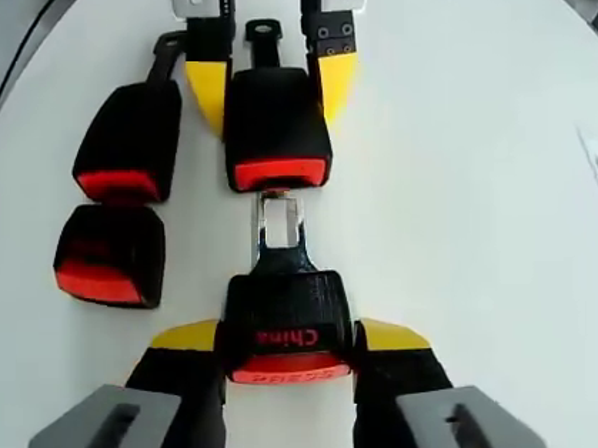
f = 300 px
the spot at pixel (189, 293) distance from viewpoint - 13.7 cm
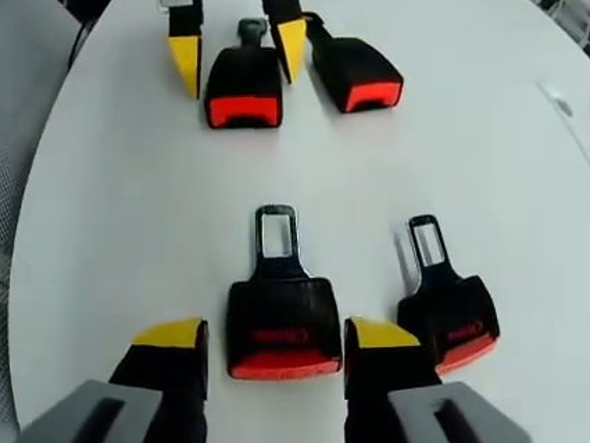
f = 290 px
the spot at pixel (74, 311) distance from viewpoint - 12.9 cm
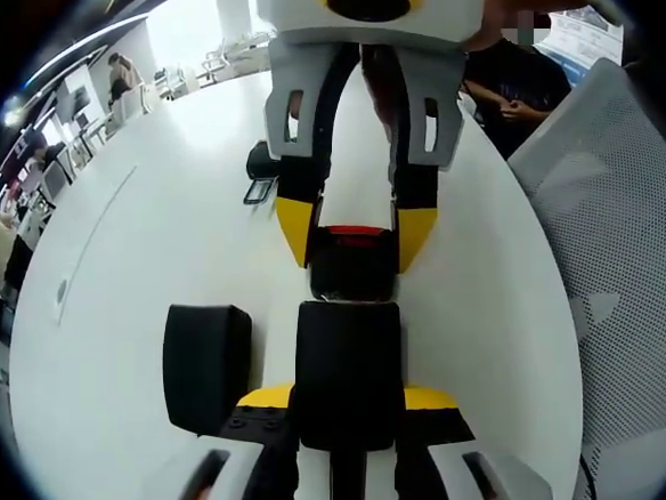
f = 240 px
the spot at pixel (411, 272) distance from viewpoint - 15.3 cm
